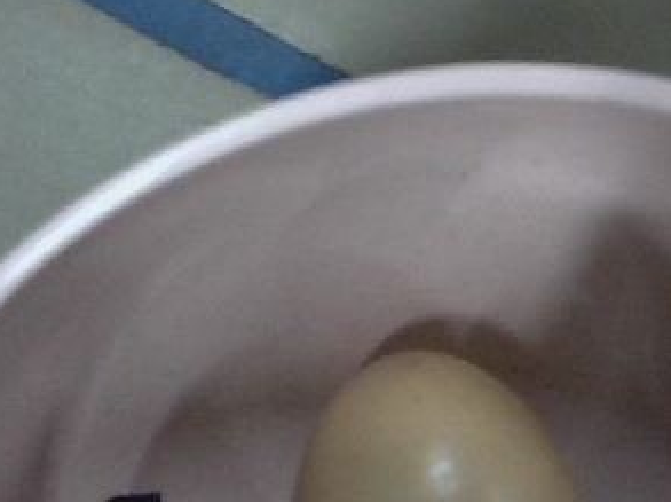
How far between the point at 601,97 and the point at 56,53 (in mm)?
105

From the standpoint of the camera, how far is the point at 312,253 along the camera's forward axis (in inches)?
6.42

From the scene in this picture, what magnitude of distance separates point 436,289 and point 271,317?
1.04 inches

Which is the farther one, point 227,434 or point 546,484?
point 227,434

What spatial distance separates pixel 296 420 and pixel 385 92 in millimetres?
90

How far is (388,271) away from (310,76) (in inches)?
1.35

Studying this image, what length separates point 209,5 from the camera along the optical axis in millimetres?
170

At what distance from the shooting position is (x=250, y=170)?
125 millimetres

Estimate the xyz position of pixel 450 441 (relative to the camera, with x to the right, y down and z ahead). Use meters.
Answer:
(0.016, 0.027, 0.153)

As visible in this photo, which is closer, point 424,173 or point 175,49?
point 424,173

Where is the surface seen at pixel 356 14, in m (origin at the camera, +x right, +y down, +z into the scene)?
(0.003, -0.038, 0.169)

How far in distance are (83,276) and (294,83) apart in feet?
0.202

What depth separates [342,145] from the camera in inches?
4.95

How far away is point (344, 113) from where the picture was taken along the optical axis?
0.332ft

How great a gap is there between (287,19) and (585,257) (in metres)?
0.061

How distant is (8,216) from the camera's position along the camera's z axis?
18.1 cm

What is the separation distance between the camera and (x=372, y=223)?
0.161m

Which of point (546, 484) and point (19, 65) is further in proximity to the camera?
point (19, 65)

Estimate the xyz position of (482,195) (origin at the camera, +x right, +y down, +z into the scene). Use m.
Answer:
(0.022, -0.008, 0.156)

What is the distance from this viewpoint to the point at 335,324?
0.565ft

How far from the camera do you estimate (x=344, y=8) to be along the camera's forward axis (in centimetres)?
16.9
